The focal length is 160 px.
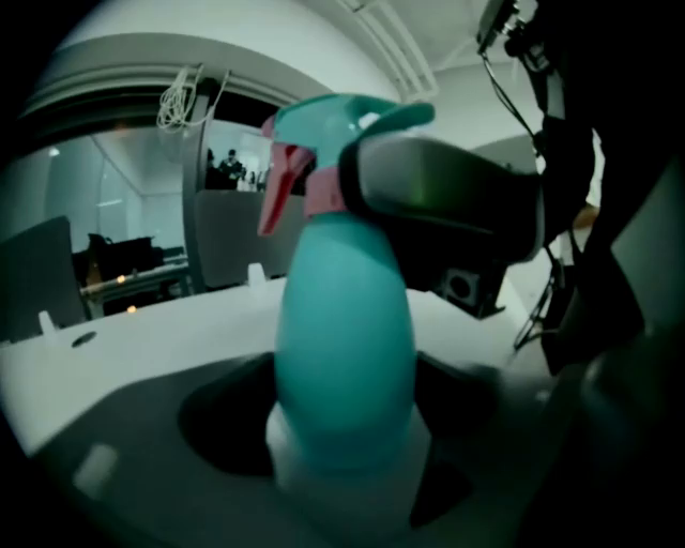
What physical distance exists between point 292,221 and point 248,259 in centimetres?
17.0

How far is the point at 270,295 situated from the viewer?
1.097 feet

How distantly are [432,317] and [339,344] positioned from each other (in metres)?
0.239

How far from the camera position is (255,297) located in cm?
32.9

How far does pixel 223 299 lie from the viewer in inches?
12.25

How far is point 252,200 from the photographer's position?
14.41 inches

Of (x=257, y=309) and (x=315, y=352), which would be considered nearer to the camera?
(x=315, y=352)

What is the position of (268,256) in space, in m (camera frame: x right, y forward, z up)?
(-0.215, 0.430, 0.051)

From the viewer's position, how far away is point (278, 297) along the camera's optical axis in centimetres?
33.0

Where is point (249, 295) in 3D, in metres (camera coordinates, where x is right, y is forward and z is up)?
(-0.213, 0.334, -0.049)

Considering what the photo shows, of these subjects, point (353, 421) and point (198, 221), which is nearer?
point (353, 421)

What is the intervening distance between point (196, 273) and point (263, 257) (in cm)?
45.5

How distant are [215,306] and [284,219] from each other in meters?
0.292

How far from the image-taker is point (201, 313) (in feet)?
0.796

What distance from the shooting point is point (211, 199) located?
296 mm

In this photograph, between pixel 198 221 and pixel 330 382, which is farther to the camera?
pixel 198 221

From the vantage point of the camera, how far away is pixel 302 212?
472mm

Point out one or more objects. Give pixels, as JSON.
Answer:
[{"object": "pink trigger", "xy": [282, 188]}]
